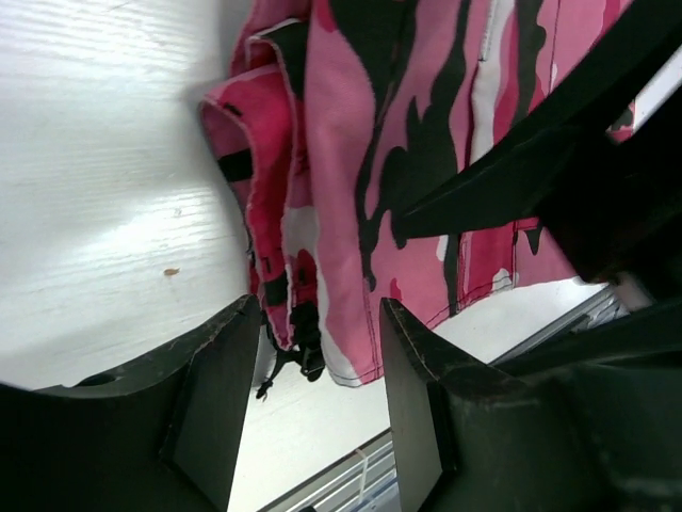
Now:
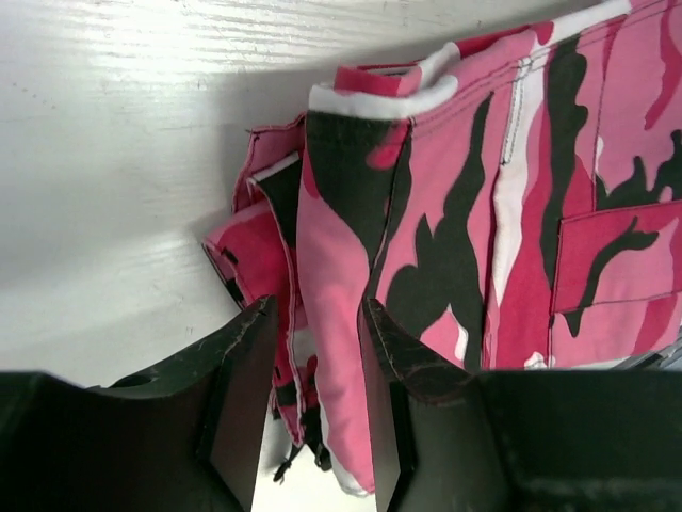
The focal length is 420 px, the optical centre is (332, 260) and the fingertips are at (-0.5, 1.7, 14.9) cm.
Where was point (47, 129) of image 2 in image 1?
out of view
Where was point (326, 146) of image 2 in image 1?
out of view
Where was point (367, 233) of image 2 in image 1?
[377, 75]
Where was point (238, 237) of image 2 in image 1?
[242, 90]
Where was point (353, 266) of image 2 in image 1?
[362, 114]
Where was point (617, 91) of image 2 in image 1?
[568, 20]
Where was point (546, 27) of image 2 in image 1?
out of view
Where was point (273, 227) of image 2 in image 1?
[278, 81]
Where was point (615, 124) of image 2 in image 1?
[566, 53]
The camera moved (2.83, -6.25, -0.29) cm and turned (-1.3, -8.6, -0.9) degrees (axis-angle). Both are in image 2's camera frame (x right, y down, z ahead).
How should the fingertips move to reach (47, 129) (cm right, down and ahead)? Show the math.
Match in image 1: out of view, so can't triangulate
Depth by eye ~ 14.6 cm
Right of the camera ~ -10.1 cm
Down from the camera ~ -4.6 cm
Offset = (right, down, depth) - fingertips = (-10.1, -4.6, 14.6) - (-0.5, 1.7, 14.9) = (-9.6, -6.3, -0.3) cm
If I closed now, would that point be between the fingertips? no
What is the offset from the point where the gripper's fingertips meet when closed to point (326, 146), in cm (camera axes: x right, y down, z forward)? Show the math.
Match in image 1: out of view, so can't triangulate
Depth by eye ~ 14.1 cm
Right of the camera = (x - centre x) * depth / focal length = (326 - 332) * 14.1 / 420 = -0.2 cm
Down from the camera = (y - centre y) * depth / focal length = (146 - 260) * 14.1 / 420 = -3.8 cm
Offset = (right, down, depth) - fingertips = (-0.2, -3.8, 14.1) - (-0.5, 1.7, 14.9) = (0.3, -5.5, -0.8) cm
If I closed now, would that point be between the fingertips? no
